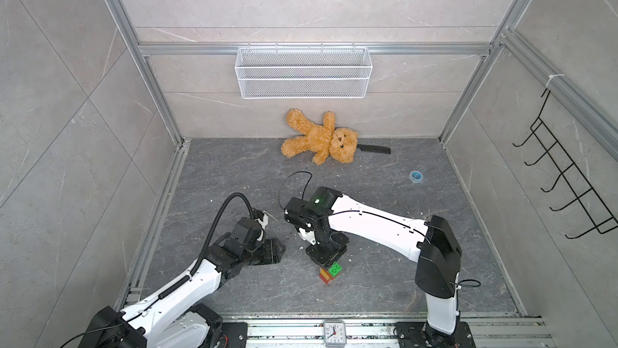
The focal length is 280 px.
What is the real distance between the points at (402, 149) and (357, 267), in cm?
57.1
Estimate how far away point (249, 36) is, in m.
0.918
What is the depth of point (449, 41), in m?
0.935
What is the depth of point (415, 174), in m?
1.102
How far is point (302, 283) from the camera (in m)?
0.847
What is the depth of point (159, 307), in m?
0.466
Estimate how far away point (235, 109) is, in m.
1.141
